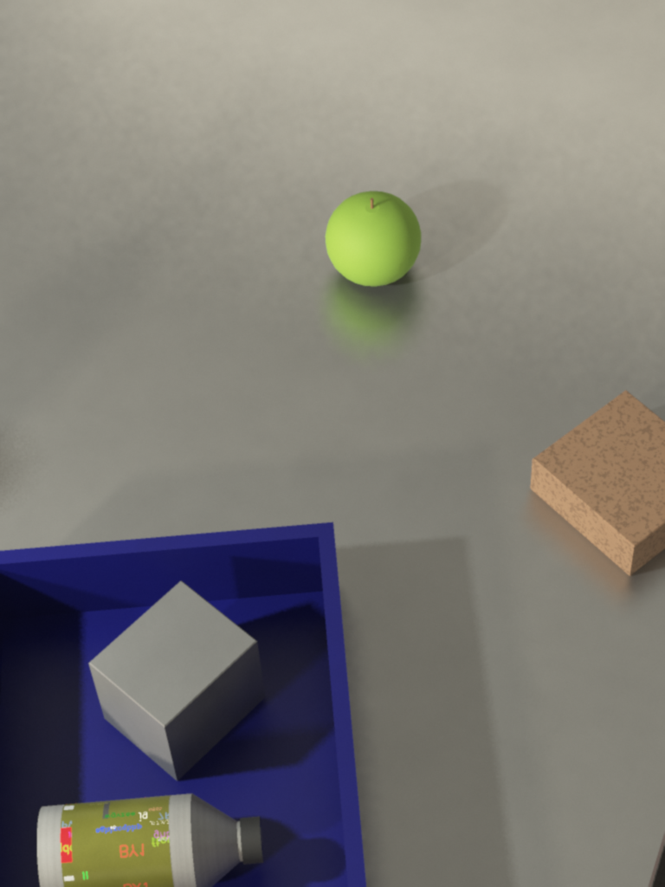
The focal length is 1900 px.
Prompt: what depth is the box at (178, 679) at
(a) 1.27 metres
(b) 0.64 metres
(c) 2.53 metres
Response: (a)

Prompt: What's the camera's distance to the surface at (590, 360)?
(a) 1.53 metres
(b) 0.15 metres
(c) 0.33 metres
(d) 0.71 metres
Response: (a)

Prompt: Given 1.1 metres, is the surface at (200, 574) nearer the camera than that?
(a) No
(b) Yes
Response: (a)

Prompt: Please report the distance between the lens and the bottle at (143, 843).
(a) 0.62 metres
(b) 1.22 metres
(c) 0.87 metres
Response: (b)

Prompt: How far would I have to move to get from the box at (178, 679) to the surface at (435, 794) in a straight line?
(a) 0.48 metres
(b) 0.31 metres
(c) 0.12 metres
(d) 0.20 metres
Response: (d)

Prompt: between the surface at (435, 794) and the surface at (442, 271) which is further from camera
(a) the surface at (435, 794)
(b) the surface at (442, 271)
Response: (b)

Prompt: Give the depth of the surface at (10, 389) relative to the camera.
(a) 0.51 metres
(b) 2.67 metres
(c) 0.88 metres
(d) 1.54 metres
Response: (d)

Prompt: how far apart the bottle at (143, 843) and the surface at (134, 663)
(a) 0.13 metres
(b) 0.06 metres
Response: (a)

